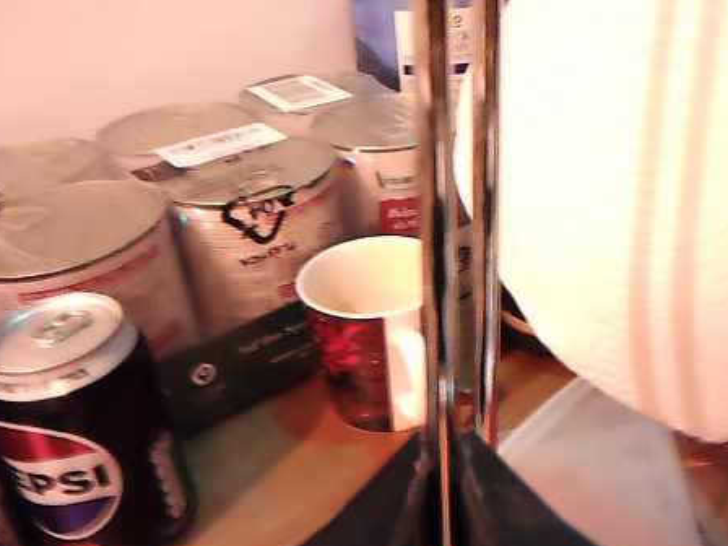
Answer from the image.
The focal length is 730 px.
Of point column 238, row 538 and point column 262, row 316, the camera is closer to point column 238, row 538.
Seen from the camera, point column 408, row 428 lies at a depth of 0.387 m.
Point column 353, row 203 has a depth from the camera of 0.439 m.
